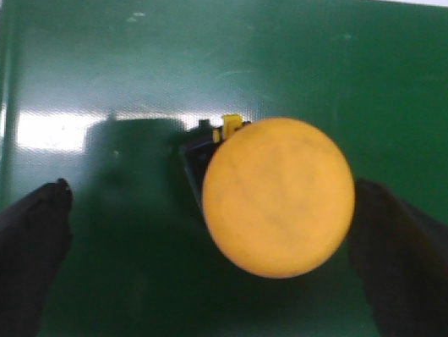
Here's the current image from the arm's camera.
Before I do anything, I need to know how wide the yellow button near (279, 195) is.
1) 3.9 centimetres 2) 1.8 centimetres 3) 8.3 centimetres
1) 3.9 centimetres
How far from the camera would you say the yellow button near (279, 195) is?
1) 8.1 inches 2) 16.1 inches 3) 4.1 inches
3) 4.1 inches
